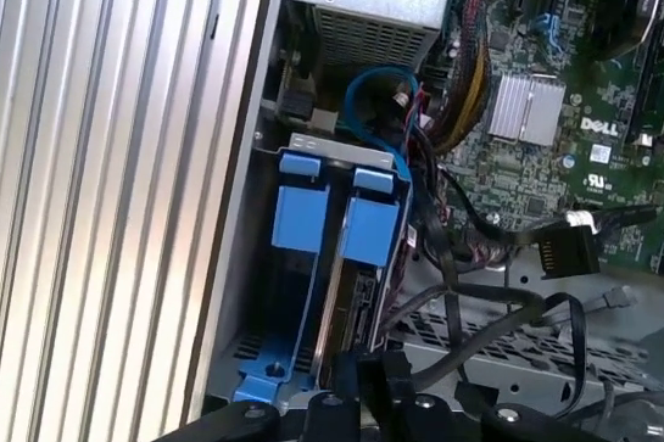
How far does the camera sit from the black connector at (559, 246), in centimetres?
13.7cm or so.

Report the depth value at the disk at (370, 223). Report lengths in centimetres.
20.3cm or so.

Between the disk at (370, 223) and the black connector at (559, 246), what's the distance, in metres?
Straight line: 0.082m.

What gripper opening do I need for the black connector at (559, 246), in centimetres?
roughly 1.6cm

